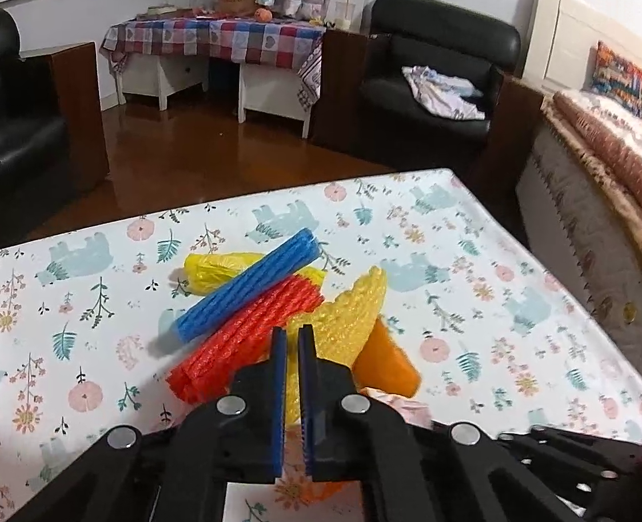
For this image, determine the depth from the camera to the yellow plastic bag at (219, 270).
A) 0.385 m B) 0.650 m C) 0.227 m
C
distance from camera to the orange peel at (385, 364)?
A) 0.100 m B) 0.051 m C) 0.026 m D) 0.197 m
D
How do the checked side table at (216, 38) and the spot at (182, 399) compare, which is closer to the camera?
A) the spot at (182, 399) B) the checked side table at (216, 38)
A
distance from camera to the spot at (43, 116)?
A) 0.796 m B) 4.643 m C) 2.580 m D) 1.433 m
A
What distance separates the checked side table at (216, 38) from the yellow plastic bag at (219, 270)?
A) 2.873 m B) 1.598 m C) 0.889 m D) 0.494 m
B
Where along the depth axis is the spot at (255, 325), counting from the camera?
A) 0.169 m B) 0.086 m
A
